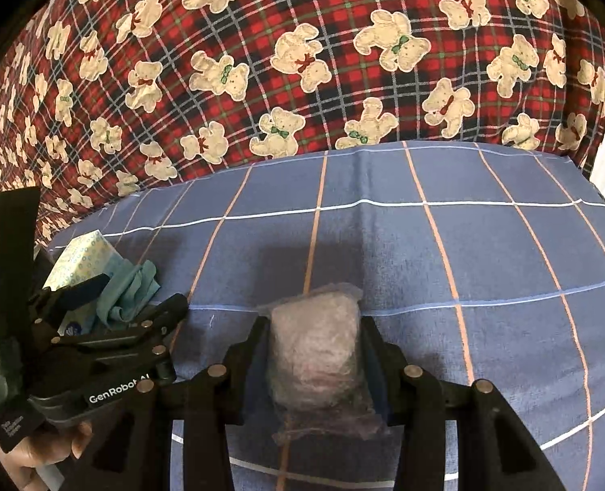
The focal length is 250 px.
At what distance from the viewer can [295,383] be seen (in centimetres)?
10.0

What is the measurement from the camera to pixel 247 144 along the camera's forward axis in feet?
0.952

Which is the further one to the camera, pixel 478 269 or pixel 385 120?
pixel 385 120

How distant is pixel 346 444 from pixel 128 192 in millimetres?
459

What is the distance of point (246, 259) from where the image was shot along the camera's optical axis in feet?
0.600

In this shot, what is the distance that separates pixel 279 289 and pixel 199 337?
0.207 ft

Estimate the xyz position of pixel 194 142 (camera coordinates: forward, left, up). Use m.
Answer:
(0.286, 0.143, 0.137)

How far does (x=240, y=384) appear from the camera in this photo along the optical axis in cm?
7.1

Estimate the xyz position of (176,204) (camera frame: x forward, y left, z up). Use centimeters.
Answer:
(27.9, 15.7, 5.3)

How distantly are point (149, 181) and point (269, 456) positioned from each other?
39.5 cm

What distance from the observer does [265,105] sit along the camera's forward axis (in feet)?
0.812

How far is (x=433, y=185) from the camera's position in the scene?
193 millimetres

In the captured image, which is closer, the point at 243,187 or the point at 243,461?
the point at 243,461

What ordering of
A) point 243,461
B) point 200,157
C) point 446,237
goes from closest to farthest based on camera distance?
point 243,461
point 446,237
point 200,157

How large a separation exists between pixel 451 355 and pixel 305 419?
7.9 cm

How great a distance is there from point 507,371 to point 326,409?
0.318 ft

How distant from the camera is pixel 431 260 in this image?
14.4 cm

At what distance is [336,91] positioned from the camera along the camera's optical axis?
0.743 ft

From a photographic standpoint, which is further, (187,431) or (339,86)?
(339,86)

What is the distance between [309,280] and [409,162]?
0.161m

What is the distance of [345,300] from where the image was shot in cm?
11.6

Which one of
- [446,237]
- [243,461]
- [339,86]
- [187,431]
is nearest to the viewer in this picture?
[187,431]

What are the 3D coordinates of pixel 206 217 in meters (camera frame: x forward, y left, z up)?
(0.238, 0.097, 0.029)
